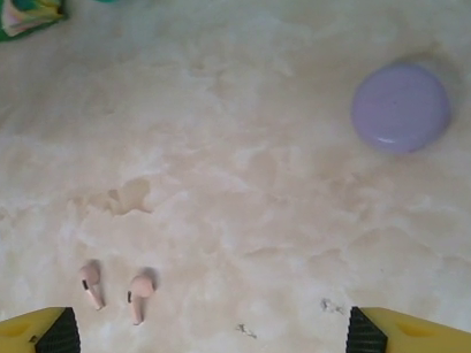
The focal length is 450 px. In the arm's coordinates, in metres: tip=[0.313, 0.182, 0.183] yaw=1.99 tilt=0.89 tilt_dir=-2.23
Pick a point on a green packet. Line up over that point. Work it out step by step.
Green packet: at (17, 7)
Where the gripper would land: (380, 311)
Offset right in the picture ≈ -0.293 m
Offset up in the picture ≈ 0.274 m
Picture right, in the arm's axes = (cos(yaw), sin(yaw)) = (cos(1.99), sin(1.99)) = (-0.407, 0.913)
Picture up, in the arm's axes = (-sin(yaw), cos(yaw)) = (-0.913, -0.407)
Move = offset right × picture right + offset up × picture up = -0.293 × (-0.407, 0.913) + 0.274 × (-0.913, -0.407) = (-0.131, -0.379) m
Target = tip + move = (0.313, 0.182) + (-0.131, -0.379) = (0.182, -0.197) m
Length of the move = √((-0.131)² + (-0.379)²) = 0.401 m
Lined up before the move (within 0.02 m)? 0.401 ≥ 0.02, so no
